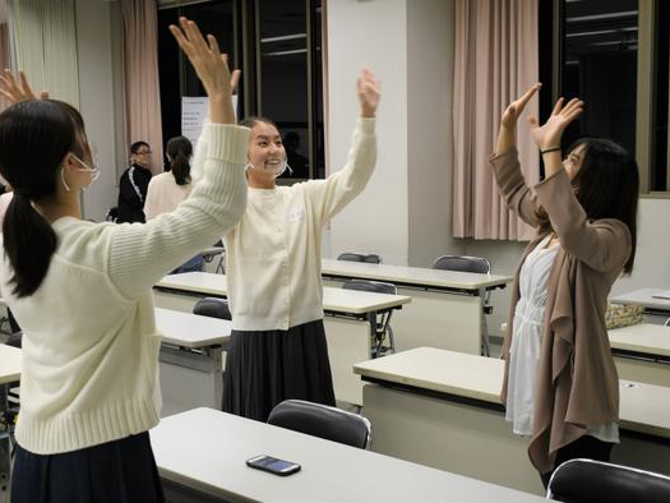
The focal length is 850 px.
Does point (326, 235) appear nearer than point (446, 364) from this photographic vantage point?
No

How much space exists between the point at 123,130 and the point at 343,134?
367cm

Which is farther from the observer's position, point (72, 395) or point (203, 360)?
point (203, 360)

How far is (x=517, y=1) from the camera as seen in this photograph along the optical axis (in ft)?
22.4

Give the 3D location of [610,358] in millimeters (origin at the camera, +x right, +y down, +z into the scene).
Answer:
(747, 289, 2333)

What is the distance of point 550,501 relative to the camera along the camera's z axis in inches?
77.2

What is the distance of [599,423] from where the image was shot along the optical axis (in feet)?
7.55

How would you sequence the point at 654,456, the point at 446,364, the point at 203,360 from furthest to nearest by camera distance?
the point at 203,360
the point at 446,364
the point at 654,456

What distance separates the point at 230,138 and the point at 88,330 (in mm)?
434

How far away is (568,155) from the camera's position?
245 centimetres

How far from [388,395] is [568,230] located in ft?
4.29

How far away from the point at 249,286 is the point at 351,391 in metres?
2.11

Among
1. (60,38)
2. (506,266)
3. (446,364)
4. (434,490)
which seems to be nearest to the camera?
(434,490)

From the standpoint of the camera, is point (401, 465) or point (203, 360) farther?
point (203, 360)

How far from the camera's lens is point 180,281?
5.69 metres

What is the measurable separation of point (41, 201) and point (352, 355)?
3.41 m

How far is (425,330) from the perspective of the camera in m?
5.55

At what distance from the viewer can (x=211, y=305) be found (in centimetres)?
462

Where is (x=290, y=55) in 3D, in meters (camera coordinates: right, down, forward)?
(-0.46, -2.02, 8.76)

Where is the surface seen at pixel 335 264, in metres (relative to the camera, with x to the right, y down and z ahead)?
(0.00, 0.10, 6.46)

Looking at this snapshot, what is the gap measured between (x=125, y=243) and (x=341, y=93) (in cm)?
620

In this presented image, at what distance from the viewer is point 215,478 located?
6.89 ft

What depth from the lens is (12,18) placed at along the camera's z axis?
355 inches
